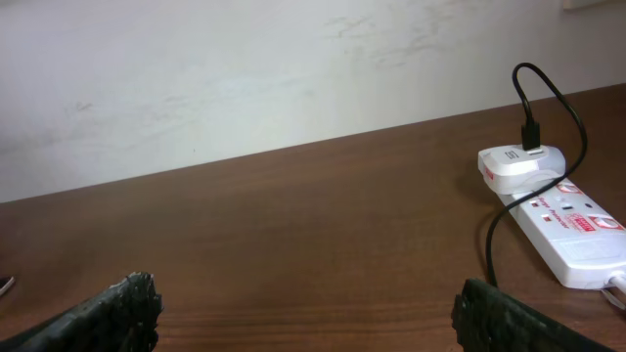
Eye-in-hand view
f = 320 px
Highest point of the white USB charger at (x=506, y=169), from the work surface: 0.06 meters
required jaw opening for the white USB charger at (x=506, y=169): 0.05 meters
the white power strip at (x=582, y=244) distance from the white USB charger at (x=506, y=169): 0.09 meters
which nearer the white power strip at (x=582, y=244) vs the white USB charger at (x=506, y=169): the white power strip
